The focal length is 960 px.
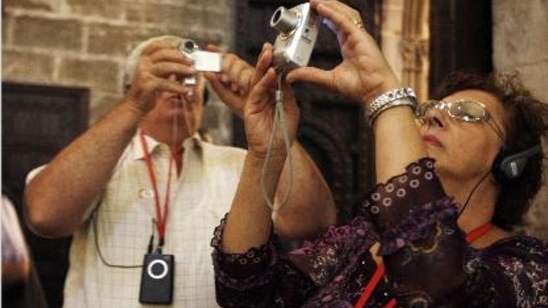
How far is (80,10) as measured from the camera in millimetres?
2201

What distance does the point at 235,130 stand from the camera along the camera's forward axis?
93.4 inches

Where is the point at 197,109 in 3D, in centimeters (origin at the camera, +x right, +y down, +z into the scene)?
(-17, -10, 217)

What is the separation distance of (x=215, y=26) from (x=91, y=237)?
63cm

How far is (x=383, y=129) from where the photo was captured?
1427 mm

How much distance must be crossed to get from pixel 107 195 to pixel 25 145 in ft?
0.87

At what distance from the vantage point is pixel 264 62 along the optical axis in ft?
5.27

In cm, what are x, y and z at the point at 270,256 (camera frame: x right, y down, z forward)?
(-1, 18, 172)

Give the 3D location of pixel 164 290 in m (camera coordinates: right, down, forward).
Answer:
(-0.22, 0.28, 1.95)

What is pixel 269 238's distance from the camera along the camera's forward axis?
1.74m

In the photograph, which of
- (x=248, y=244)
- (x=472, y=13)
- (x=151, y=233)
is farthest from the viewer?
(x=472, y=13)

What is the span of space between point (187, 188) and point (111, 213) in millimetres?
173

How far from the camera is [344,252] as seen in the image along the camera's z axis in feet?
5.76

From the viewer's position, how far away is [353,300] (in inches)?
64.6

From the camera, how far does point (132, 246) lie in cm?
201

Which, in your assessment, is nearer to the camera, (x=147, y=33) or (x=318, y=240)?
(x=318, y=240)

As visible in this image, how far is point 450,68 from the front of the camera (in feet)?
8.00

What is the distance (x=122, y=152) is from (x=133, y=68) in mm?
262

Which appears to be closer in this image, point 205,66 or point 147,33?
point 205,66

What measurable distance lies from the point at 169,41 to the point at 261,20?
0.33 metres

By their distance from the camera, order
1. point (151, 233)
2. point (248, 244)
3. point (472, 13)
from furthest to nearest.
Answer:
point (472, 13) → point (151, 233) → point (248, 244)

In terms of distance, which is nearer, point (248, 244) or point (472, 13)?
point (248, 244)

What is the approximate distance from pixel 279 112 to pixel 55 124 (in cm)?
78
